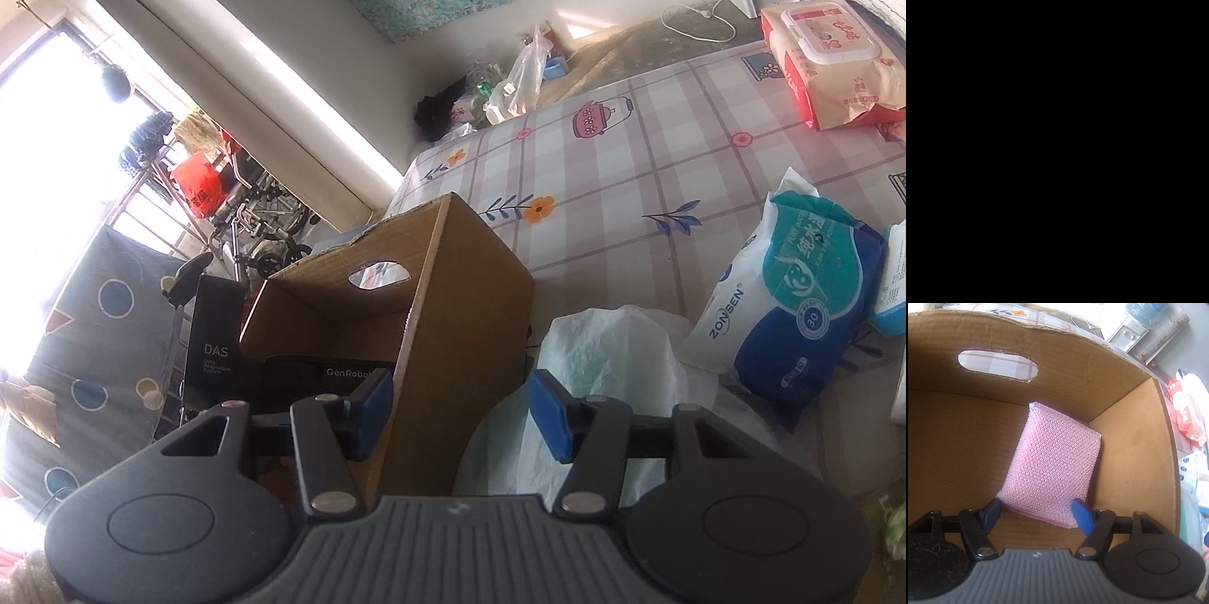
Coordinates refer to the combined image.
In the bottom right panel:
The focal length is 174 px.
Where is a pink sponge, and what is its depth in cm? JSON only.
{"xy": [1049, 462], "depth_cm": 16.1}
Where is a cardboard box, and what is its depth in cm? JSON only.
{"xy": [919, 446], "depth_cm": 15.5}
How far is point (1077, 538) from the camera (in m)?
0.182
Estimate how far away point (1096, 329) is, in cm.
120.7
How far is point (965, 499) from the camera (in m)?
0.159
